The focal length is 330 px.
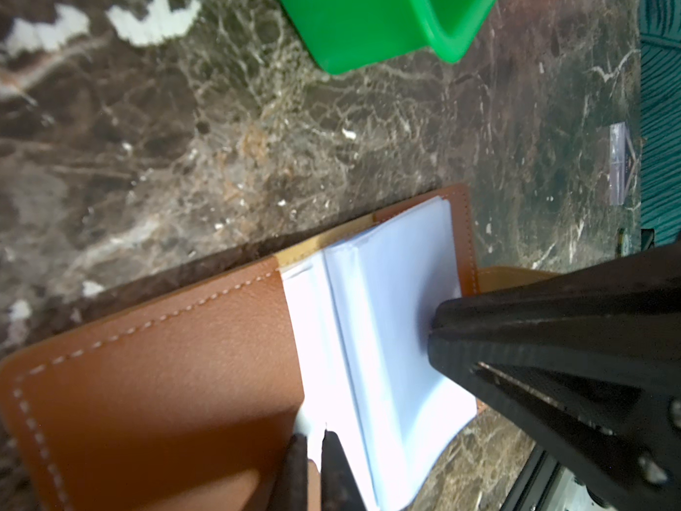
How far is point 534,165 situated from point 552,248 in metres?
0.063

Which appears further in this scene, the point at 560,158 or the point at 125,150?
the point at 560,158

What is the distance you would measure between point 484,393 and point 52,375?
0.408 ft

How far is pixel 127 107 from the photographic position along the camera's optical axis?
0.220ft

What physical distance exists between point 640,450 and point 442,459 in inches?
3.07

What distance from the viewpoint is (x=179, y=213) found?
0.075 metres

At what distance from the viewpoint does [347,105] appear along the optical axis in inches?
4.36

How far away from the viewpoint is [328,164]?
10.6 cm

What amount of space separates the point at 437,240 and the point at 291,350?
0.074m

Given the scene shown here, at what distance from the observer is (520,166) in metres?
0.207

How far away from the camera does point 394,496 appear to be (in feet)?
0.406

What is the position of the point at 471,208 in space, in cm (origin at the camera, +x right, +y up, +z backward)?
(6.3, 2.1, -17.0)

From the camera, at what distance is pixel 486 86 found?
17.5 cm

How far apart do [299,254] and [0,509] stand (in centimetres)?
7.9

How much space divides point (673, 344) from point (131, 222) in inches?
5.06

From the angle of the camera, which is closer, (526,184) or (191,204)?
(191,204)

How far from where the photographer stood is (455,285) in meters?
0.147

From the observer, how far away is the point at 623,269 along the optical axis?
0.112m

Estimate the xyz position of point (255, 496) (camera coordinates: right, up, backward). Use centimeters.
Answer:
(-2.3, -6.0, -8.6)

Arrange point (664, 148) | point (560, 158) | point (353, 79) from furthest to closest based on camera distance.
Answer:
point (664, 148) → point (560, 158) → point (353, 79)

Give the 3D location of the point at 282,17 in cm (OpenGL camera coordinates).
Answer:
(-1.7, 6.2, -9.2)

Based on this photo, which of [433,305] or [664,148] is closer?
[433,305]

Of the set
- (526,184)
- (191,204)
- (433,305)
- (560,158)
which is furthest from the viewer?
(560,158)
